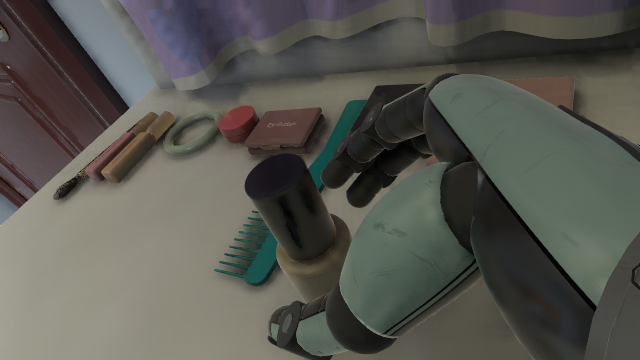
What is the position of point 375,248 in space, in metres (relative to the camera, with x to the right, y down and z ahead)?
(0.013, 0.016, 0.095)

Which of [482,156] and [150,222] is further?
[150,222]

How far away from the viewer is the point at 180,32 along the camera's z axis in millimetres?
403

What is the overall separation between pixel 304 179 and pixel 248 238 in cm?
15.7

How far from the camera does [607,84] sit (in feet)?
0.931

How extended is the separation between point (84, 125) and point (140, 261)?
26.72 inches

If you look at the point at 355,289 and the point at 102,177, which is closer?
the point at 355,289

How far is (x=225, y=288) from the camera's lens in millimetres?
265

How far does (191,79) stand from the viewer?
43.8 cm

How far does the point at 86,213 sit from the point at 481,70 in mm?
396

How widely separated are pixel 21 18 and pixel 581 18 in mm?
756

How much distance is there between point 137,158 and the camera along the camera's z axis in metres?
0.431

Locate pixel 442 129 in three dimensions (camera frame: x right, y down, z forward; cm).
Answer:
(3.3, -1.4, 10.7)

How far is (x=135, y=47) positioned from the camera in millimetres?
530

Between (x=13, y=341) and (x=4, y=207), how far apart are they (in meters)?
1.541

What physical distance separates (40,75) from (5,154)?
0.574m

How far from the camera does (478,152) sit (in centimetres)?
8.7

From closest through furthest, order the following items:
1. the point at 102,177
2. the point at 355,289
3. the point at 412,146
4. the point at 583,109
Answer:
1. the point at 355,289
2. the point at 412,146
3. the point at 583,109
4. the point at 102,177

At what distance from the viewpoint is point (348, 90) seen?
0.397 m

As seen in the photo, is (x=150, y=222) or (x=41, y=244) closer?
(x=150, y=222)

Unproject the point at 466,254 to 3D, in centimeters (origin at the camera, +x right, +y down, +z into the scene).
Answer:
(3.1, 1.6, 8.5)

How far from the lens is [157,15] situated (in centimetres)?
39.3

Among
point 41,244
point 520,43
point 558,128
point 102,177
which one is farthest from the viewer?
point 102,177
